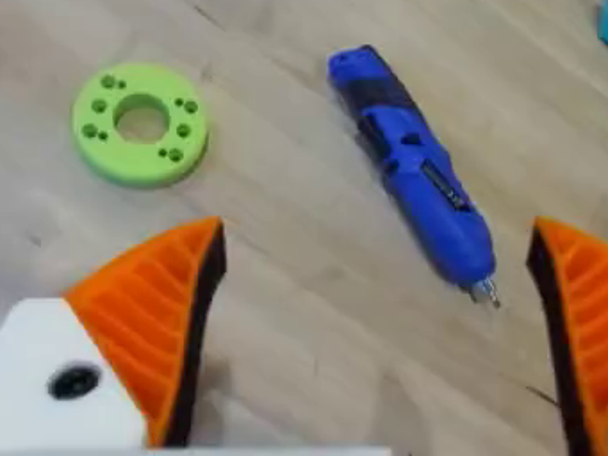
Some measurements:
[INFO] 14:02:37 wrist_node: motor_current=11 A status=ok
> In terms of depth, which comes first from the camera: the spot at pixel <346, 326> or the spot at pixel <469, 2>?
That would be the spot at pixel <346, 326>.
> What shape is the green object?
A flat round ring
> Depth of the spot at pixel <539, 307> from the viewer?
I'd say 20.9 inches.
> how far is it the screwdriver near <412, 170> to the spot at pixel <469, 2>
Somewhere around 7.9 inches.
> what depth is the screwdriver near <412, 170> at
The screwdriver near <412, 170> sits about 18.5 inches away.
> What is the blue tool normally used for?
Driving screws
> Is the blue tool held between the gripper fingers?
No, the blue tool is lying on the surface.
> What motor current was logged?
The logged motor current was 11 A.
